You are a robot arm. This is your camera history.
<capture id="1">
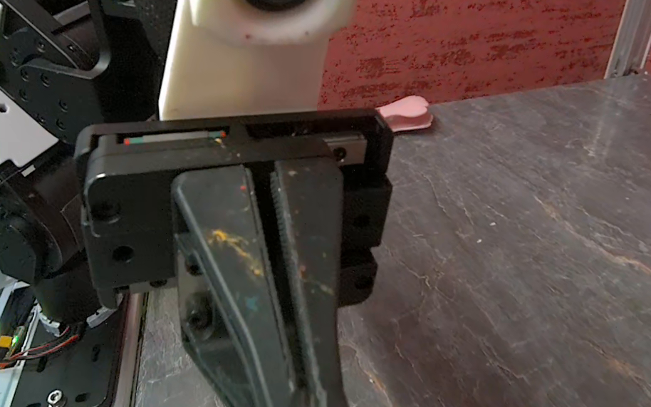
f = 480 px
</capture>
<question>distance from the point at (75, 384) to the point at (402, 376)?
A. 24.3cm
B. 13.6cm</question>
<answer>A. 24.3cm</answer>
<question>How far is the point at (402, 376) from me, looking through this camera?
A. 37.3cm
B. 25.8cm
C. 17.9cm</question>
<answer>A. 37.3cm</answer>
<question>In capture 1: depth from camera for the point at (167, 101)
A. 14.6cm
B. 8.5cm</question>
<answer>A. 14.6cm</answer>
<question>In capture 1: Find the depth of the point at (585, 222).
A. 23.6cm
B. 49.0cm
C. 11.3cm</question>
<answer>B. 49.0cm</answer>
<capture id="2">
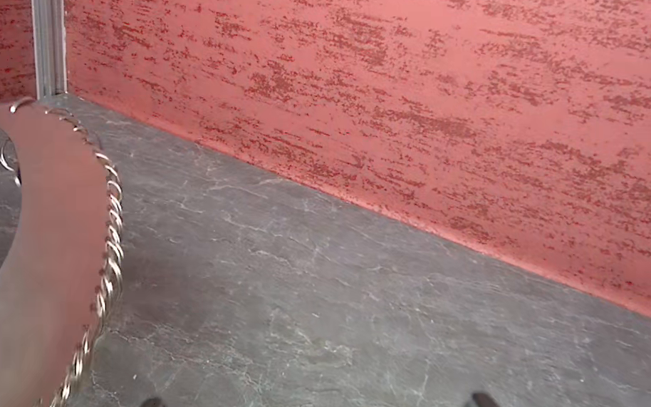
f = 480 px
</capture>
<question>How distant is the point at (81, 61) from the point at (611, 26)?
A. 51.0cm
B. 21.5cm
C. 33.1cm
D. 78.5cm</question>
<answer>D. 78.5cm</answer>
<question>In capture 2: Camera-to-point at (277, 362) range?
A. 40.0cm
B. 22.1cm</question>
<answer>A. 40.0cm</answer>
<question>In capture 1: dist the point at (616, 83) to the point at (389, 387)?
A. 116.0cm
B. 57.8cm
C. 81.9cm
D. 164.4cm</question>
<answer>B. 57.8cm</answer>
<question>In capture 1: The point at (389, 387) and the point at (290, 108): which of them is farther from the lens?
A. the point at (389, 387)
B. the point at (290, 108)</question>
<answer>A. the point at (389, 387)</answer>
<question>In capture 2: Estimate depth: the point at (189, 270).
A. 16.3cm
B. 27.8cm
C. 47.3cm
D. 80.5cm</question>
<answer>C. 47.3cm</answer>
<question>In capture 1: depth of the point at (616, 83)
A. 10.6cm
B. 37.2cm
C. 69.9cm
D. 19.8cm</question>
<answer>C. 69.9cm</answer>
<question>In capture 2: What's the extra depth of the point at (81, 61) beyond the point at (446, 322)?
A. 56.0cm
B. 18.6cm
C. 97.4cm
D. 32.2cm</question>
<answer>D. 32.2cm</answer>
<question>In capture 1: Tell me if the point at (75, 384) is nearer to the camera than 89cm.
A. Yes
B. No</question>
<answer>A. Yes</answer>
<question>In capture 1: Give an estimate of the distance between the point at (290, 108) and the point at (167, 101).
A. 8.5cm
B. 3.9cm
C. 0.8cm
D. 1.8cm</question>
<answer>B. 3.9cm</answer>
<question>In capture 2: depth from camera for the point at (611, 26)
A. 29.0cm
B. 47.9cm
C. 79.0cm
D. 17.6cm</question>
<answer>B. 47.9cm</answer>
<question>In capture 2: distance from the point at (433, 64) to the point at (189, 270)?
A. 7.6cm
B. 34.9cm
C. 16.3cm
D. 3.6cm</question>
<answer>B. 34.9cm</answer>
